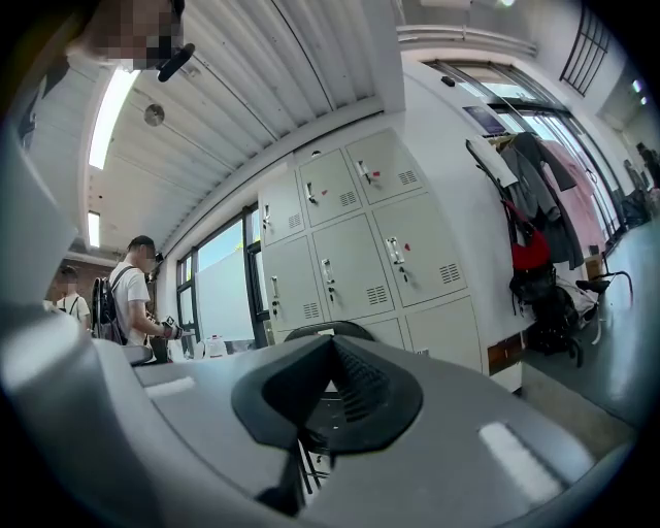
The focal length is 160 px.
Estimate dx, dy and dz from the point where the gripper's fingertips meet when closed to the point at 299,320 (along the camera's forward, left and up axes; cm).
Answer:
(55.7, 14.4, -21.7)

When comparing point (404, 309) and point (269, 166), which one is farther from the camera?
point (269, 166)

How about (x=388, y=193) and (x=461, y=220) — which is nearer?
(x=388, y=193)

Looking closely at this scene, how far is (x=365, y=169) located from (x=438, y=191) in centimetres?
68.0

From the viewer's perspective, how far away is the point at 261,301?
1715 millimetres

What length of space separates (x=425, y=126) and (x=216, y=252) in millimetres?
3238

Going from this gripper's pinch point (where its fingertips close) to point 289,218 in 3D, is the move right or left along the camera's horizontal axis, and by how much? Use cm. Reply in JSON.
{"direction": "left", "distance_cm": 22.2}

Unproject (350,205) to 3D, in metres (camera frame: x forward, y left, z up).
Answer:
(0.678, -0.076, 0.246)

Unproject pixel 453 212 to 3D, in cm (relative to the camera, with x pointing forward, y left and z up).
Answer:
(90.5, -83.8, 32.9)

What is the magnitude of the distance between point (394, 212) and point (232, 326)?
2.265 metres

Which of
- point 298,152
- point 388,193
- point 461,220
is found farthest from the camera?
point 298,152

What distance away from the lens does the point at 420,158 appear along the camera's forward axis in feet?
3.408

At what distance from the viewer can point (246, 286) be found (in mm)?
1703

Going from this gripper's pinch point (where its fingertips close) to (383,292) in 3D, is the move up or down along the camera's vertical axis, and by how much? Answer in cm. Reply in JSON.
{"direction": "down", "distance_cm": 7.0}

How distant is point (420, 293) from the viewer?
524 mm

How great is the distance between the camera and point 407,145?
1.091 metres

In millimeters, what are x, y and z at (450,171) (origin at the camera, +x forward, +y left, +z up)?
(940, -904, 684)

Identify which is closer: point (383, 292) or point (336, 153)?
point (383, 292)

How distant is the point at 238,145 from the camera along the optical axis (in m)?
1.402

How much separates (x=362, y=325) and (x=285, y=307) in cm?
36.4

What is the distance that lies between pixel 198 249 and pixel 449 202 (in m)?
3.826

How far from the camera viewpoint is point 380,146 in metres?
0.680

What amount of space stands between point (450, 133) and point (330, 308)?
5.709ft

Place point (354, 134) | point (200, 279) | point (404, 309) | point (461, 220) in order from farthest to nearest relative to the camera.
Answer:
point (200, 279) > point (354, 134) > point (461, 220) > point (404, 309)

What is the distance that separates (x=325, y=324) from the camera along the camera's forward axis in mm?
601

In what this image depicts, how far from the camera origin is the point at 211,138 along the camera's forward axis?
1.175m

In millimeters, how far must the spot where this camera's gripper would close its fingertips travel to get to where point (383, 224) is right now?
586
